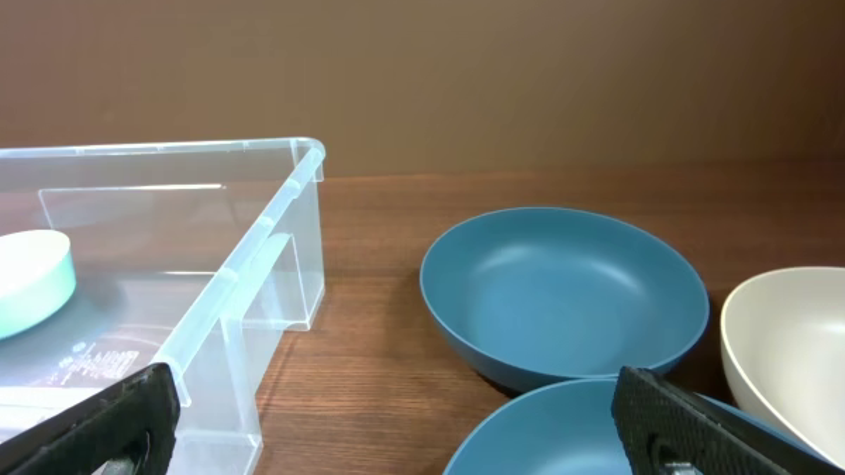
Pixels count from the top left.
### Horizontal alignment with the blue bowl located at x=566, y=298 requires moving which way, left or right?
Right, judging by the image.

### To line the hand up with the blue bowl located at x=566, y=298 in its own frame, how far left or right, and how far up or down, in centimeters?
Go 13 centimeters right and 15 centimeters down.

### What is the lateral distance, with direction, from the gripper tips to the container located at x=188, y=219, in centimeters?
Should be 20 centimeters left.

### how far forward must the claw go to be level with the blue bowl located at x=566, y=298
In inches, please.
Around 10 inches forward.

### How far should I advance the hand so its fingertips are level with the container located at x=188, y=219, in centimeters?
31 centimeters forward.

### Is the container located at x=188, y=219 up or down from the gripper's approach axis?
It's down in the gripper's frame.

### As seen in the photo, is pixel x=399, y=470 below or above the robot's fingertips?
In the photo, pixel x=399, y=470 is below the robot's fingertips.

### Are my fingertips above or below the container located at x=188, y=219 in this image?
In the image, the fingertips are below the container located at x=188, y=219.

